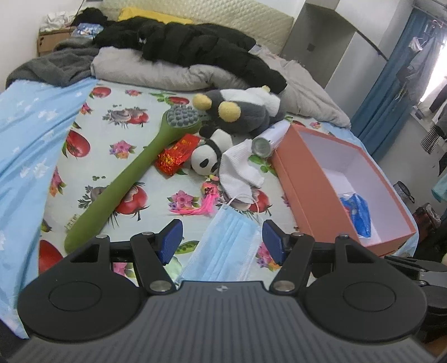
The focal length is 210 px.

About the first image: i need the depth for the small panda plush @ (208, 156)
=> Roughly 16 in.
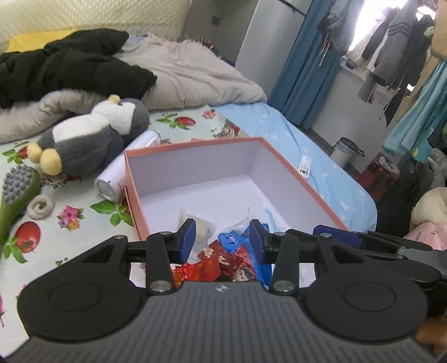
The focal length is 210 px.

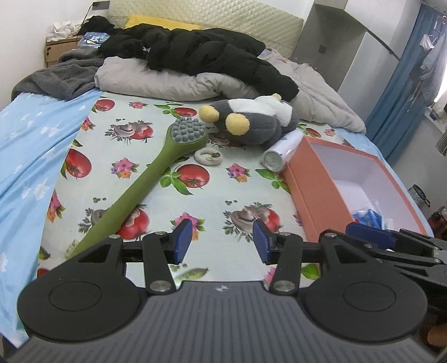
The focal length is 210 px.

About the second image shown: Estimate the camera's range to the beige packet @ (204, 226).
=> Roughly 15 in.
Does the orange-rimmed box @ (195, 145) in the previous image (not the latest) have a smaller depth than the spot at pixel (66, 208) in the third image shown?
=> Nope.
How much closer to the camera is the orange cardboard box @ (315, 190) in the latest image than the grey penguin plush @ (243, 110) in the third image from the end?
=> 4 in.
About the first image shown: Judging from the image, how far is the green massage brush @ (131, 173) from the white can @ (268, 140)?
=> Roughly 13 in.
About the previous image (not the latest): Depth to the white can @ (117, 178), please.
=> Roughly 14 in.
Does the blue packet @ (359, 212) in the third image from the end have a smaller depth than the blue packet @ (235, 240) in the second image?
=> Nope.
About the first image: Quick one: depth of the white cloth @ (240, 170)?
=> Roughly 18 in.
